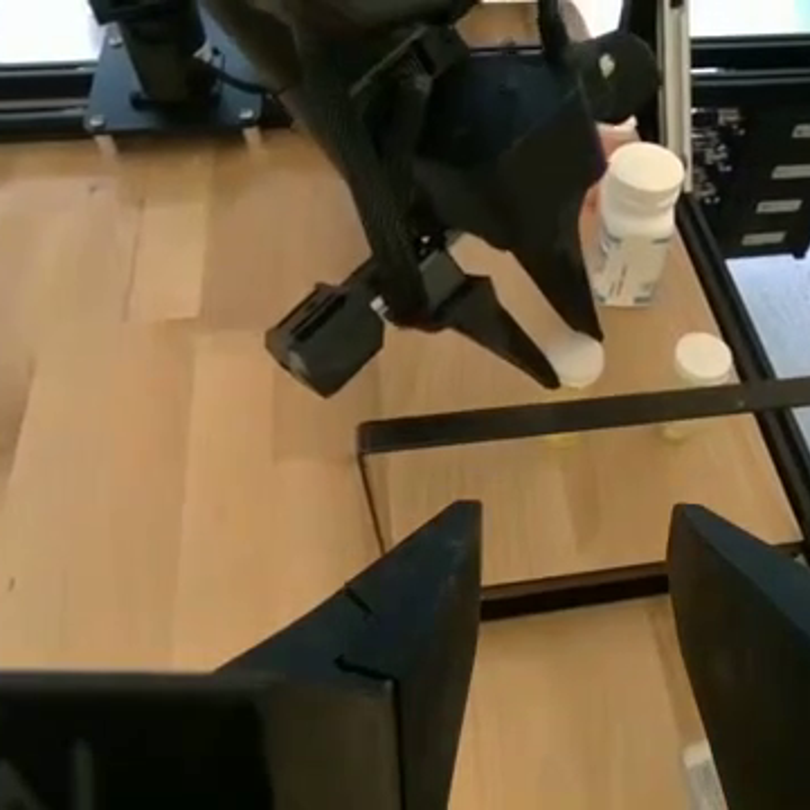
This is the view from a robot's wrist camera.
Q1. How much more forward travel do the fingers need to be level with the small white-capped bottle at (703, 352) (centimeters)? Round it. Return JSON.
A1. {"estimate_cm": 23}

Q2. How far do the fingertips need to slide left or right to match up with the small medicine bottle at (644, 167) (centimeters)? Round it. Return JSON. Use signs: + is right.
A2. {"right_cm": 6}

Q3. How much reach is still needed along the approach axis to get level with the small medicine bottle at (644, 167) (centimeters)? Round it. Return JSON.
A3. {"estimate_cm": 29}

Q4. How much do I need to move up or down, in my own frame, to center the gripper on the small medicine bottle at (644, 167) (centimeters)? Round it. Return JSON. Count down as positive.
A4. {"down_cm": -5}

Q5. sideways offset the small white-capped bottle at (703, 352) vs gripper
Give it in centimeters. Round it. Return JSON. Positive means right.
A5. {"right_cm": 8}

